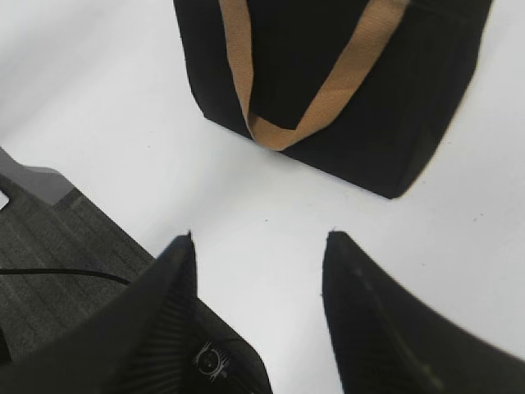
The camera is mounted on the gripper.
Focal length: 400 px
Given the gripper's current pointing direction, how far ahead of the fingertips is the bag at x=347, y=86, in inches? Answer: 7.9 inches
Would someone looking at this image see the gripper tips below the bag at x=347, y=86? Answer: yes
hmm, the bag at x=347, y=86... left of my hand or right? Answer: right
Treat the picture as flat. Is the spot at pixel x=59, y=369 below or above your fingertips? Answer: below
